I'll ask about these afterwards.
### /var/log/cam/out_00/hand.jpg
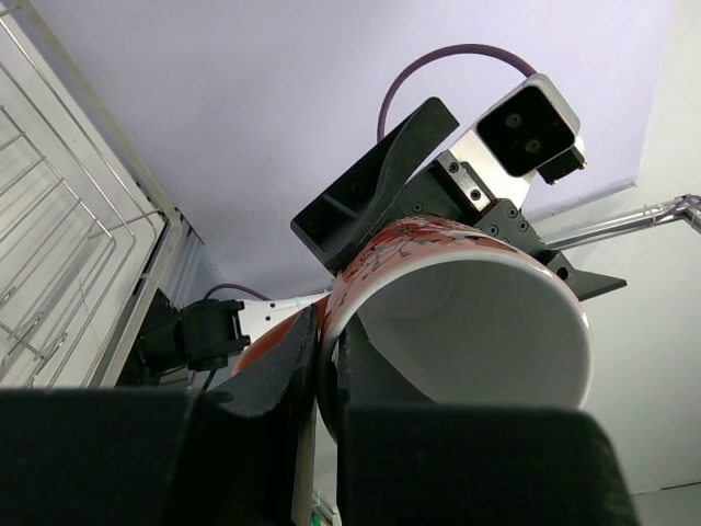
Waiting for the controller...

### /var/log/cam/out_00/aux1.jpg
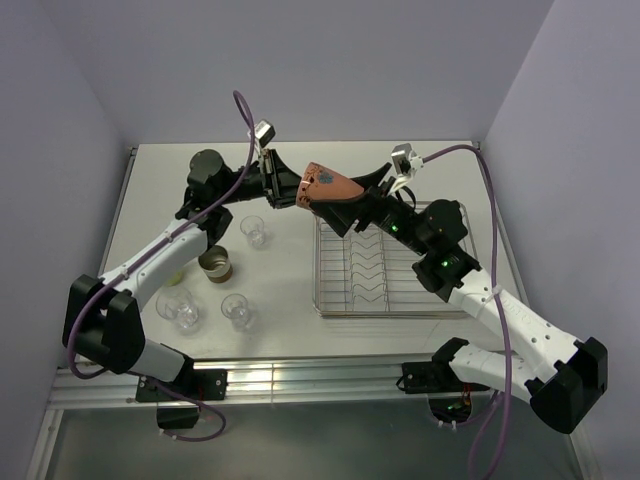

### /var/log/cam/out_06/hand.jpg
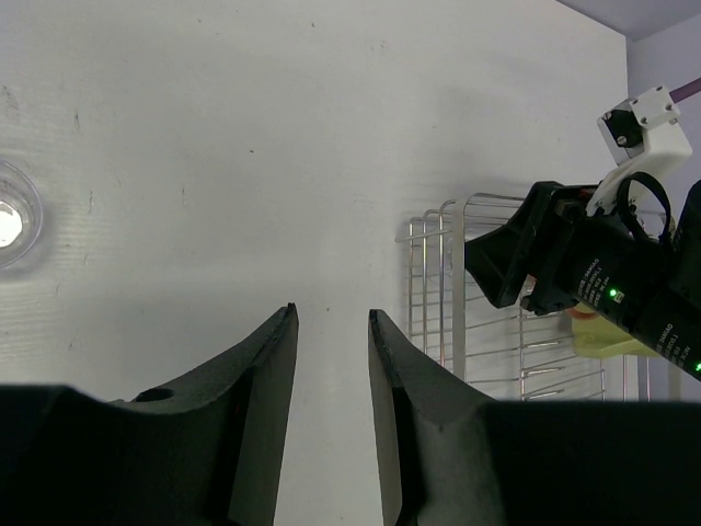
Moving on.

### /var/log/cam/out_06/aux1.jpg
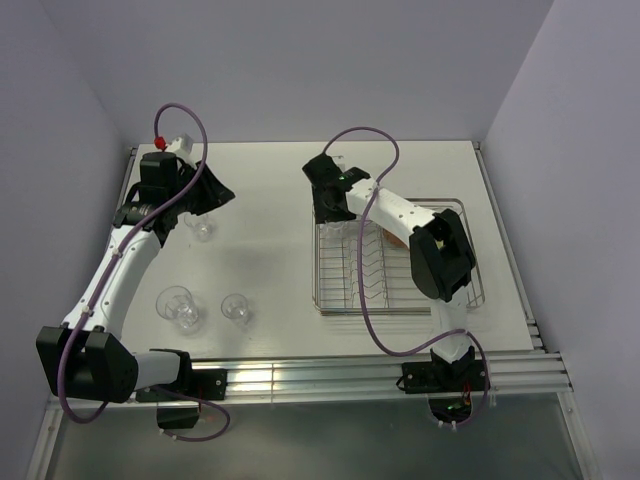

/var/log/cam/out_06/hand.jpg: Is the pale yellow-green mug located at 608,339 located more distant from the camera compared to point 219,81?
Yes.
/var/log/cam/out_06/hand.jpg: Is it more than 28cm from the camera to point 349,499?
Yes.
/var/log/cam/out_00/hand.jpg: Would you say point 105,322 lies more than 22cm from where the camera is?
Yes.
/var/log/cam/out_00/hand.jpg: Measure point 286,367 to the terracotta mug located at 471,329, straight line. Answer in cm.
Around 11.7cm.
